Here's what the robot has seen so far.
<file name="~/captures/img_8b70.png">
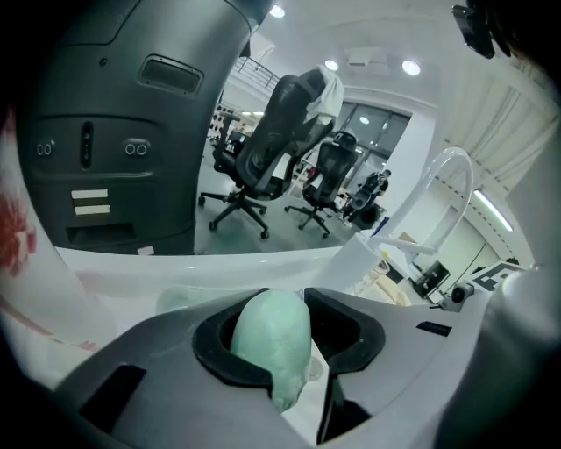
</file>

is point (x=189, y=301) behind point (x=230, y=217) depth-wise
Nope
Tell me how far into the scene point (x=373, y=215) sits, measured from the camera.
Around 3.08 m
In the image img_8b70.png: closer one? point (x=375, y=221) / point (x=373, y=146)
Point (x=375, y=221)
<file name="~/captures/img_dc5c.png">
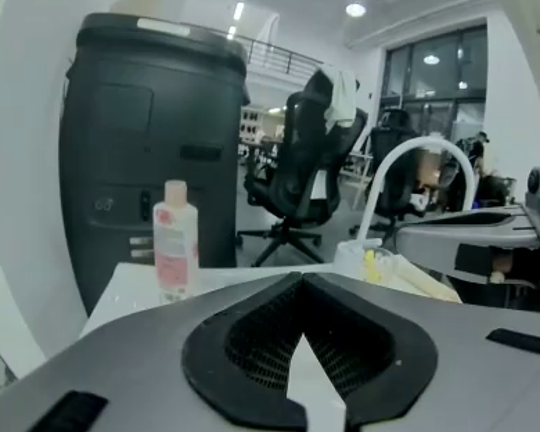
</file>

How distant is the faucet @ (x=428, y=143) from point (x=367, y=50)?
Around 7.27 m
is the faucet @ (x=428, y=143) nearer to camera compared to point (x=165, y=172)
Yep
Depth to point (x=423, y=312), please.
Around 0.07 m
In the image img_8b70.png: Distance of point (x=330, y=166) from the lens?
Around 1.30 m
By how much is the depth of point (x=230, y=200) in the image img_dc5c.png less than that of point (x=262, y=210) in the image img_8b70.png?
0.68 m
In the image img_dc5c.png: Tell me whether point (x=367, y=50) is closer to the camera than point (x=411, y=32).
Nope
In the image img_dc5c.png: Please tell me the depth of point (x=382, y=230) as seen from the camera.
Around 1.78 m
